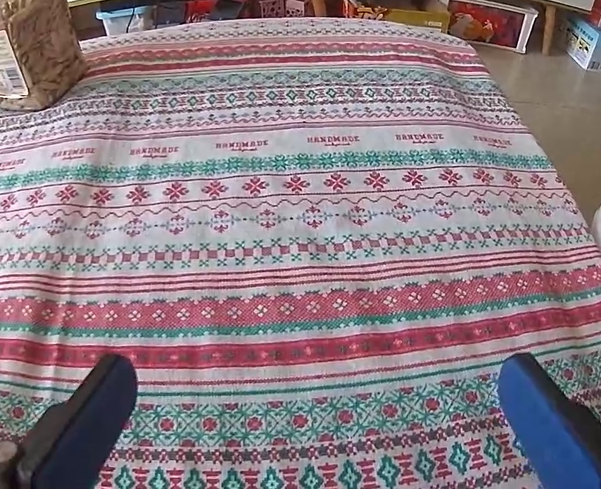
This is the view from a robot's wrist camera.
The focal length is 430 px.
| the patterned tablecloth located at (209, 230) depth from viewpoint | 26.9 centimeters |
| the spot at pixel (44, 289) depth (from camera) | 23.4 centimeters |
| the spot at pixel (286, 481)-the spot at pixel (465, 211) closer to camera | the spot at pixel (286, 481) |
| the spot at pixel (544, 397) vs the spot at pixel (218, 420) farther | the spot at pixel (218, 420) |
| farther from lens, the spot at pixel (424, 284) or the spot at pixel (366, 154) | the spot at pixel (366, 154) |
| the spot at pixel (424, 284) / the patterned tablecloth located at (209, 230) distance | 13.5 centimeters |
